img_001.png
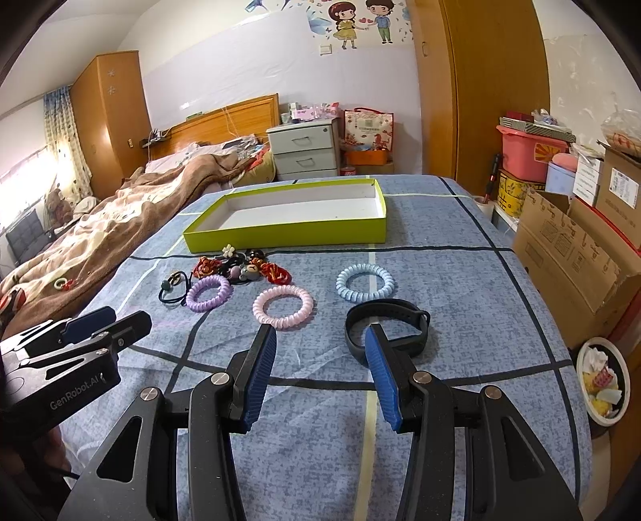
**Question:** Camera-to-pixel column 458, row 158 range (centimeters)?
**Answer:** approx. 90.4 centimetres

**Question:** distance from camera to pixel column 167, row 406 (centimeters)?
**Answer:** approx. 6.3 centimetres

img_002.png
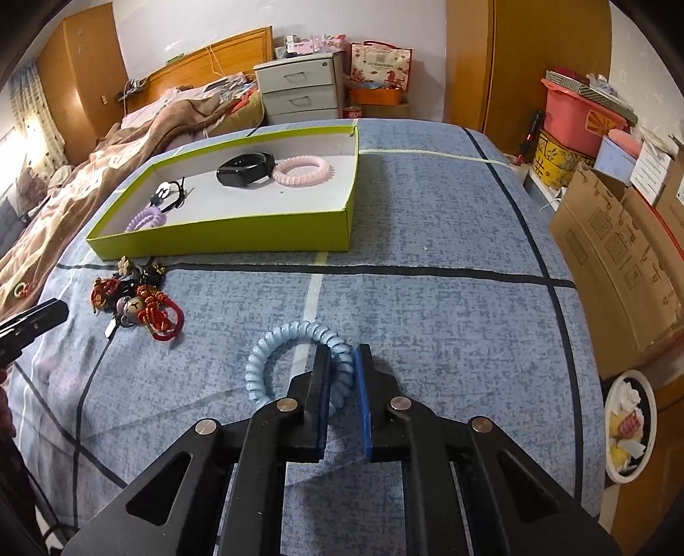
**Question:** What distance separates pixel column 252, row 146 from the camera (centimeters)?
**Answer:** approx. 25.0 centimetres

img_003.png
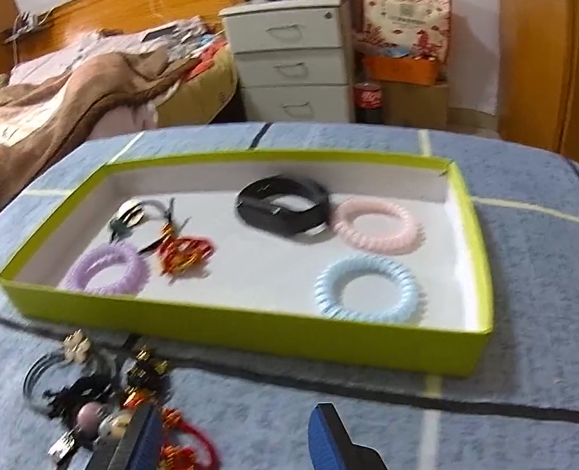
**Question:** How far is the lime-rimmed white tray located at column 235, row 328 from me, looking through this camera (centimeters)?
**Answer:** approx. 17.1 centimetres

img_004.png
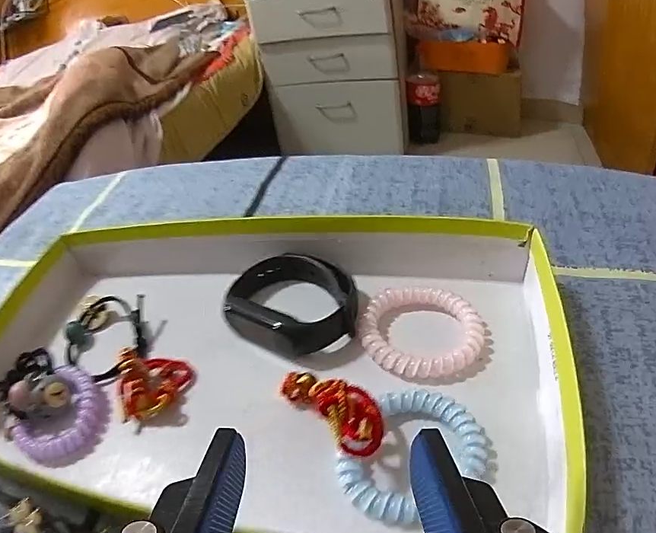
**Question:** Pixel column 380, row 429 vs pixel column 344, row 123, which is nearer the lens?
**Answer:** pixel column 380, row 429

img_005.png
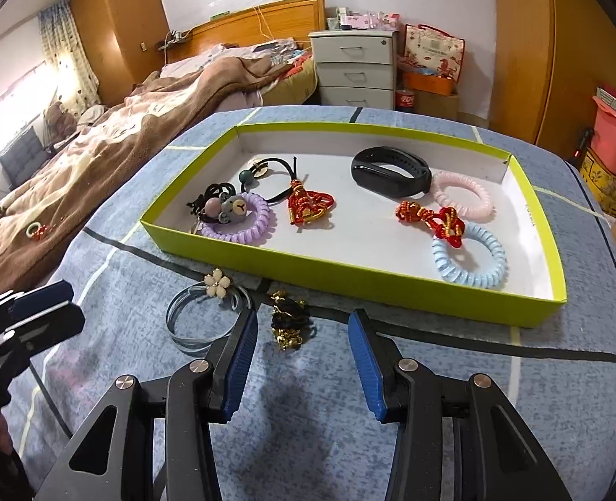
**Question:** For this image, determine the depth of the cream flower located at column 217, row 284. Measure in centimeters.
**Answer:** approx. 13.9 centimetres

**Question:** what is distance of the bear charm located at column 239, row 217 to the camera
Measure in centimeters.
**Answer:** approx. 18.2 centimetres

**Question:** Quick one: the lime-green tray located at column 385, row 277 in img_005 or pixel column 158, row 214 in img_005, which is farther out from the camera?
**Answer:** pixel column 158, row 214 in img_005

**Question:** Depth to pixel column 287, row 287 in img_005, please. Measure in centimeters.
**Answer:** approx. 14.8 centimetres

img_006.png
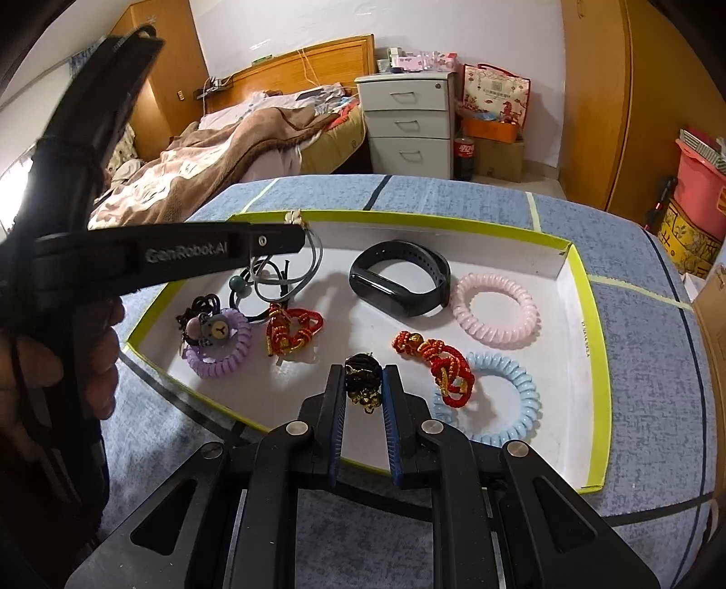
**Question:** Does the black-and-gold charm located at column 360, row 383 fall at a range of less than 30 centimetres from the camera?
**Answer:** yes

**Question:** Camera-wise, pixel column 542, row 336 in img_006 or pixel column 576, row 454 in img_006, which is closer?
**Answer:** pixel column 576, row 454 in img_006

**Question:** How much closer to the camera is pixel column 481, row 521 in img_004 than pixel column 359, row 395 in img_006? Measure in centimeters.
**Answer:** 4.5 centimetres

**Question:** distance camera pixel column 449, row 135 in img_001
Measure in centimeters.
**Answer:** approx. 90.0 centimetres

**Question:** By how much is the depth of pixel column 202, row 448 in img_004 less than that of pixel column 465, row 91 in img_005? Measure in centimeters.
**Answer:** 99.4 centimetres

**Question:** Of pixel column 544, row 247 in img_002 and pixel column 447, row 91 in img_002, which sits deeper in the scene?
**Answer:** pixel column 447, row 91 in img_002

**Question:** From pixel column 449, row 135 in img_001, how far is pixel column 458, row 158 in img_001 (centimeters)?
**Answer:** approx. 12.2 centimetres

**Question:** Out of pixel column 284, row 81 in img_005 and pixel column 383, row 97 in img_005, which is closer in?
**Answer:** pixel column 284, row 81 in img_005

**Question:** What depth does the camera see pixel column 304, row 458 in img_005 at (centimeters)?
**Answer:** approx. 8.8 centimetres

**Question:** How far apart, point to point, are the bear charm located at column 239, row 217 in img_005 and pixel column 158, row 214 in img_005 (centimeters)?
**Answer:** approx. 6.7 centimetres

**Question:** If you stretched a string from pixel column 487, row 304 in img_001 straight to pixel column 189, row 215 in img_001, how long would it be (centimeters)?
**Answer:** approx. 53.0 centimetres

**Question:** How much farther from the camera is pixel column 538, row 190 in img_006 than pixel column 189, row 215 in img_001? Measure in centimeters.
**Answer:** 70.0 centimetres

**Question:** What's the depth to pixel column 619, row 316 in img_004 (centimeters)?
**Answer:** approx. 19.4 centimetres

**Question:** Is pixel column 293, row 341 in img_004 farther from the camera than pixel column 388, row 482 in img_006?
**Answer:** yes

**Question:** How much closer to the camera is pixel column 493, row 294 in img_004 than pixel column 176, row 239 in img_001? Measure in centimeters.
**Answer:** 16.1 centimetres

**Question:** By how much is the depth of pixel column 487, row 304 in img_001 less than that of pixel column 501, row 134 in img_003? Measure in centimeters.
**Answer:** 131.4 centimetres

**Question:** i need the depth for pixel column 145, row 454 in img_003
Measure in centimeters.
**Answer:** approx. 8.5 centimetres

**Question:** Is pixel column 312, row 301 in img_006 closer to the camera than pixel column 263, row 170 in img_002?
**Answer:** yes

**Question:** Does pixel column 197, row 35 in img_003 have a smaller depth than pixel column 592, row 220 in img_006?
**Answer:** no

